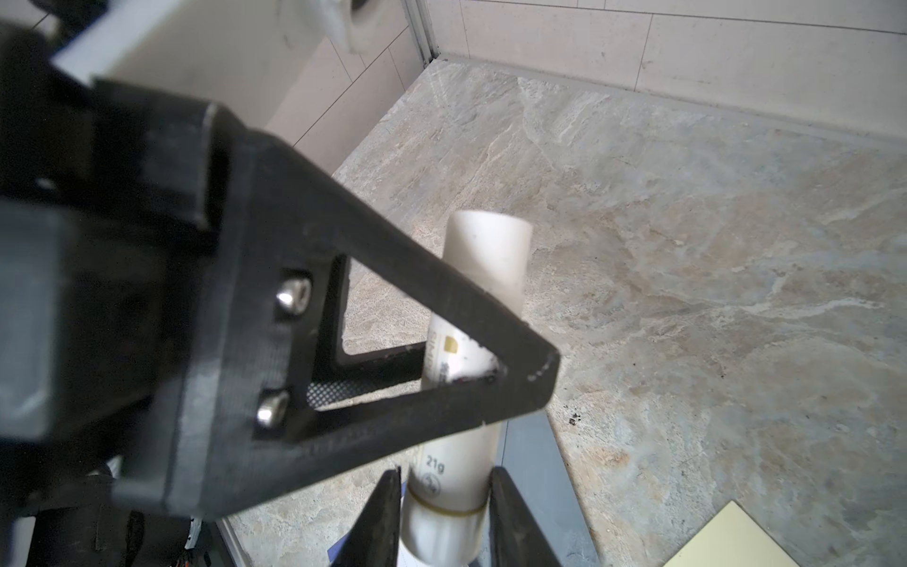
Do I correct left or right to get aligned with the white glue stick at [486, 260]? Right, judging by the image.
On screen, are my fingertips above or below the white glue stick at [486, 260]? In the frame, the fingertips are below the white glue stick at [486, 260].
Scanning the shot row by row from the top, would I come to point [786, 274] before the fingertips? Yes.
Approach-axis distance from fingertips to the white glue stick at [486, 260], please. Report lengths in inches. 0.6 inches forward.
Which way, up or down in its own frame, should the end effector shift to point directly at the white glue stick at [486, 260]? Go up.
